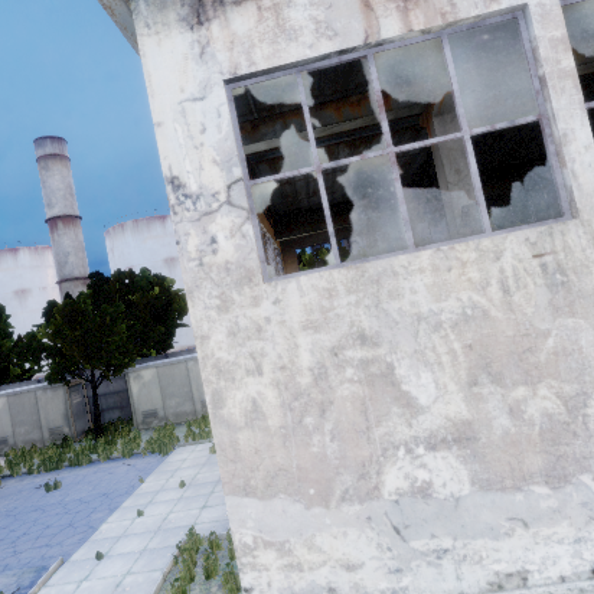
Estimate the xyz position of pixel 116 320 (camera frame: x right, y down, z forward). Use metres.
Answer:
(-9.50, 1.22, 23.46)

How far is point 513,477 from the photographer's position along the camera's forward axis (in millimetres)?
5542

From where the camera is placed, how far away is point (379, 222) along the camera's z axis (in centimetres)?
2386

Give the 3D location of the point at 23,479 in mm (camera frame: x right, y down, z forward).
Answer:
(-11982, 7945, 19546)

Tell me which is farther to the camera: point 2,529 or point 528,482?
point 2,529

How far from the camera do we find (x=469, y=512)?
556 cm

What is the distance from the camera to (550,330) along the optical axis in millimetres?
5544

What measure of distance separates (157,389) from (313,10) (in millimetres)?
22787

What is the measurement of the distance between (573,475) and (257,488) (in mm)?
3629

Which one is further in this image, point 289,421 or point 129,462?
point 129,462

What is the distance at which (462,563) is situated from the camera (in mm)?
5556

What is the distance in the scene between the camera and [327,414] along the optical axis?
5.63 metres

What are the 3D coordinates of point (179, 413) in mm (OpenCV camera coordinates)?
(-6549, 6357, 25135)

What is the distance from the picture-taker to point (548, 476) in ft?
18.1

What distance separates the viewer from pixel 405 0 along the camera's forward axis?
5.66 m

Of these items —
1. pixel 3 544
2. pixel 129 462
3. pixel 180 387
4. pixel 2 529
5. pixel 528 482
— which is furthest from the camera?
pixel 180 387

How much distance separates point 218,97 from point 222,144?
24.2 inches

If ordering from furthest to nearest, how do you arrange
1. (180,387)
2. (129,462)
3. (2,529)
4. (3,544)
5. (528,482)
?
(180,387) > (129,462) > (2,529) > (3,544) > (528,482)

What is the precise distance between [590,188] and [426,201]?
51.6 feet

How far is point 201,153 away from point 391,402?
12.7 feet

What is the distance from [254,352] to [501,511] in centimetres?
338

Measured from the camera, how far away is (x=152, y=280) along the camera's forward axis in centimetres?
3085
